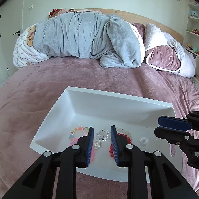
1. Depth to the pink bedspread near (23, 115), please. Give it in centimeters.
27.3 centimeters
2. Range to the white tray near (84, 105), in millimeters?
266 millimeters
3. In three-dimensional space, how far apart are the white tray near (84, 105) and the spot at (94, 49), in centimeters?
51.5 centimeters
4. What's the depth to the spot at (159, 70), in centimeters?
70.6 centimeters
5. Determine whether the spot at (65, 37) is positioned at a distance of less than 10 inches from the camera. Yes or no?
No
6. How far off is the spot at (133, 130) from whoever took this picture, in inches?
10.0 inches
